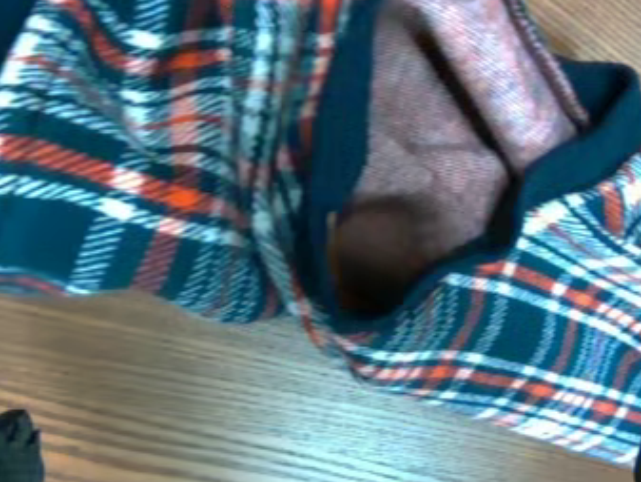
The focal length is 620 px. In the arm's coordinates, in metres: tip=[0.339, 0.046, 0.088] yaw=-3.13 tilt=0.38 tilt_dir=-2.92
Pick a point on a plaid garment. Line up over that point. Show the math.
Plaid garment: at (149, 176)
Where the gripper would land: (230, 240)
Error right in the picture ≈ -0.019 m
Error up in the picture ≈ 0.019 m
Picture right, in the arm's axes = (cos(yaw), sin(yaw)) = (cos(-3.13), sin(-3.13)) = (-1.000, -0.012)
Picture up, in the arm's axes = (-sin(yaw), cos(yaw)) = (0.012, -1.000)
Move = error right × picture right + error up × picture up = -0.019 × (-1.000, -0.012) + 0.019 × (0.012, -1.000) = (0.019, -0.019) m
Goal = tip + move = (0.339, 0.046) + (0.019, -0.019) = (0.358, 0.027) m
Length of the move = √(0.019² + (-0.019)²) = 0.027 m
Lined up already (within 0.02 m)? 0.027 ≥ 0.02, so no
